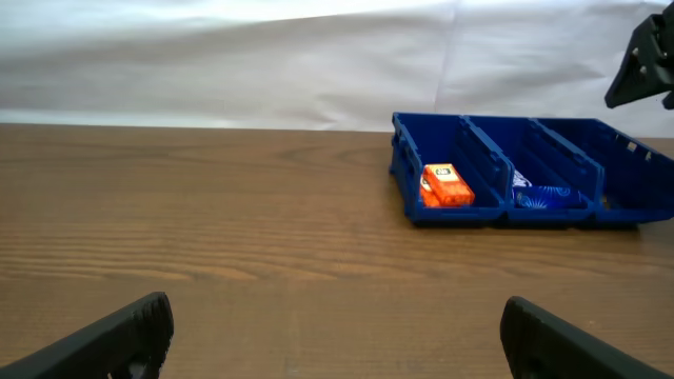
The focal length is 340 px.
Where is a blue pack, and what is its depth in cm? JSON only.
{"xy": [542, 197], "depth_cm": 37.0}
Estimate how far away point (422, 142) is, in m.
0.487
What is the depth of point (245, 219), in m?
0.393
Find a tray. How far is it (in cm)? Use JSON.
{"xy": [495, 215], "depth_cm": 36.9}
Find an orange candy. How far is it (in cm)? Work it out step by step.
Location: (444, 183)
Edges: (432, 164), (461, 204)
Size in the image = sqrt((461 - 432)^2 + (204 - 164)^2) = 49 px
Actual size: about 5.9 cm
Depth = focal length * actual size / size in the image = 340 * 5.9 / 49 = 40.9 cm
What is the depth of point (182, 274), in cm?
32.0
